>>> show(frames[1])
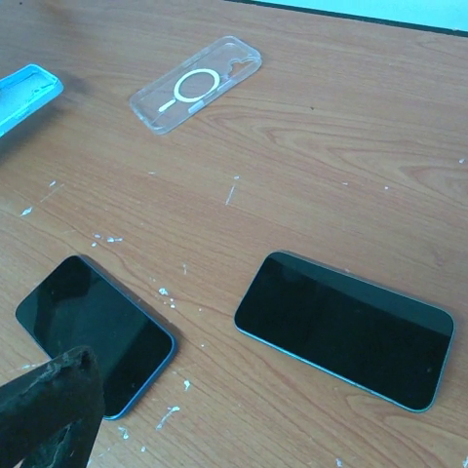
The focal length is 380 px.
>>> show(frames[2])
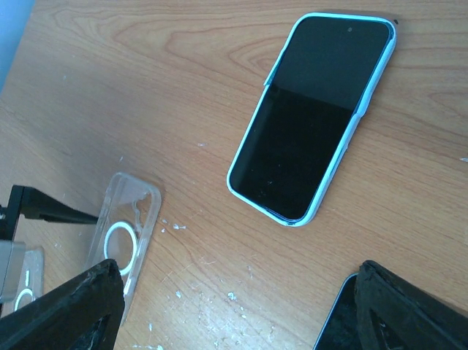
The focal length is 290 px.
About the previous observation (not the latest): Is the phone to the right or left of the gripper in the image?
Right
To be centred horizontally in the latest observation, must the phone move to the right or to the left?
Left
